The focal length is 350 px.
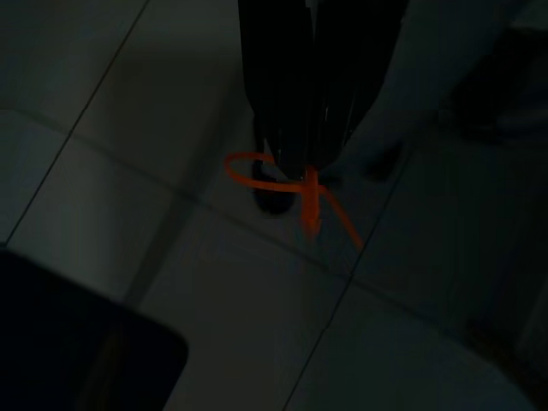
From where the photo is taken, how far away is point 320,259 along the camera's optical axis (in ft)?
2.173

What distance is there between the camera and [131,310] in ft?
2.085

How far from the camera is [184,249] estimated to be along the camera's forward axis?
664mm

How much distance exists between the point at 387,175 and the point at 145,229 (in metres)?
0.475

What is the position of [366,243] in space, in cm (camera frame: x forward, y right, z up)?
(64.9, 17.1, -7.9)

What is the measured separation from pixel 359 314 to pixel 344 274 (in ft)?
0.277

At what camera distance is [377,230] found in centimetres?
66.3

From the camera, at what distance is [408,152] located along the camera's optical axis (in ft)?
2.159

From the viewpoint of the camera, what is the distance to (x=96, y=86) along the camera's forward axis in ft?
2.247

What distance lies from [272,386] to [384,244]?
0.339 meters

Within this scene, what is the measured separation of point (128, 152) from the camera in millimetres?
666

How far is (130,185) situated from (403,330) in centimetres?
59.5

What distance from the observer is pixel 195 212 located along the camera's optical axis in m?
0.671

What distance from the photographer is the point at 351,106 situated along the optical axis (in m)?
0.076

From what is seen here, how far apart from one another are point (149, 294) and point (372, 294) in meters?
0.425

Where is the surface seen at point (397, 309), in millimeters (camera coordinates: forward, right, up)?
(654, 233, -204)

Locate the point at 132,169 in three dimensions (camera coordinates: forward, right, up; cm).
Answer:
(67.5, -27.7, 6.3)

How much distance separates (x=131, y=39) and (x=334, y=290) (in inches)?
25.47
